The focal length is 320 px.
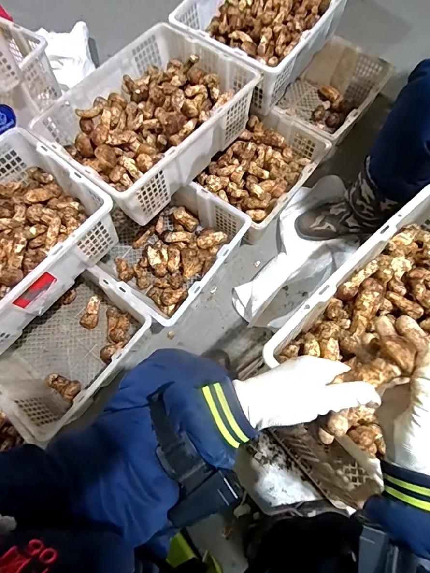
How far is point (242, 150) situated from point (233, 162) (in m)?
0.043

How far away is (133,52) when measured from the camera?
85.0 centimetres

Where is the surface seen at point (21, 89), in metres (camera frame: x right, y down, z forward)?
(-0.526, -0.535, 0.877)

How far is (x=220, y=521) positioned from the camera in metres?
0.771

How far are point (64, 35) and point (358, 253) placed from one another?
1487 millimetres

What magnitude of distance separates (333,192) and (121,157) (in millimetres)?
649

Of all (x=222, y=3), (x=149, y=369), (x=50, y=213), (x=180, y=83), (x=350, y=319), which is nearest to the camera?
(x=149, y=369)

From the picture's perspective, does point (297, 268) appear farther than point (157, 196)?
Yes

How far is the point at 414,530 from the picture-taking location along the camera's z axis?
301 millimetres

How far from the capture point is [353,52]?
3.384 ft

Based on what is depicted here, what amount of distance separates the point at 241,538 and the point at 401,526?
0.587m

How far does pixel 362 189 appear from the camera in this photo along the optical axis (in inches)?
31.12

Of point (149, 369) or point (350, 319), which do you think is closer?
point (149, 369)

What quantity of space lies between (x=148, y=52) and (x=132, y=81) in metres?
0.113

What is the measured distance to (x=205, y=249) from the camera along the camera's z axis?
3.091ft

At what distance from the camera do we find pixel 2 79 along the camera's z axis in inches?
30.57

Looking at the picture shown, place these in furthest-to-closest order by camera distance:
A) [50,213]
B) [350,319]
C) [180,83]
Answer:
[180,83] → [50,213] → [350,319]

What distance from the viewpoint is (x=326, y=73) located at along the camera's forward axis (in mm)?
1164

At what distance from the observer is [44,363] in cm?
89.0

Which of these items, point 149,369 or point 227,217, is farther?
point 227,217

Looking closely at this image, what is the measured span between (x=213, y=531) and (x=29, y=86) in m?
1.251

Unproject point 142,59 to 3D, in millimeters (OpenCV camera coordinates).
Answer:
(-198, -620, 882)

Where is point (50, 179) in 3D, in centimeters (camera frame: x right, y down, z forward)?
(-40.5, -26.4, 79.4)
